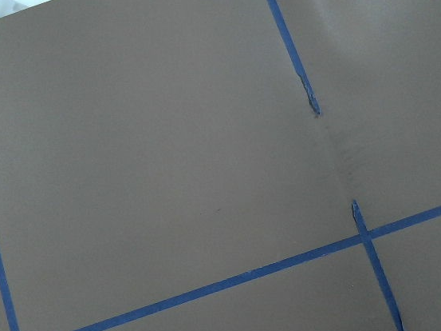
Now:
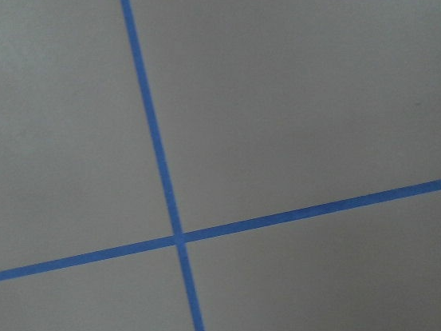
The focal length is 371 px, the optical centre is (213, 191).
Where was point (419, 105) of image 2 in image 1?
[218, 211]
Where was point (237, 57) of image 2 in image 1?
[64, 183]
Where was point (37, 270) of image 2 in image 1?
out of view
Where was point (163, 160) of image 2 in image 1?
[3, 280]
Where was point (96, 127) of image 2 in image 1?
out of view
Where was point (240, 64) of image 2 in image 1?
[67, 189]
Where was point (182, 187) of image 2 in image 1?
[21, 304]
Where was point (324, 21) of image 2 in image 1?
[135, 147]
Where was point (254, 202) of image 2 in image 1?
[85, 311]
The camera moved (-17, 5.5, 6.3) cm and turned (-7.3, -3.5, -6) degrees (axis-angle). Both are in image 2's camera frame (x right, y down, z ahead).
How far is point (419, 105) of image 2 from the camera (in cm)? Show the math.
In image 1: (218, 211)
Lens distortion: small
Without the rotation = (218, 211) rotated by (7.3, 3.5, 6) degrees = (241, 165)
Shift in x = 241 - 419 = -178 px
Pixels from centre = 241 - 213 = 28 px
Depth = (focal length * move right - pixels from centre * move ahead) / shift = (371 * (-17) - 28 * 6.3) / (-178) = (-6307 - 176.4) / (-178) = -6483.4 / (-178) = 36.4 cm
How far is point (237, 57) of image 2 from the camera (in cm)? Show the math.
In image 1: (64, 183)
Lens distortion: small
Without the rotation = (64, 183) rotated by (7.3, 3.5, 6) degrees = (92, 122)
Shift in x = 92 - 237 = -145 px
Pixels from centre = 92 - 213 = -121 px
Depth = (focal length * move right - pixels from centre * move ahead) / shift = (371 * (-17) - (-121) * 6.3) / (-145) = (-6307 - (-762.3)) / (-145) = -5544.7 / (-145) = 38.2 cm
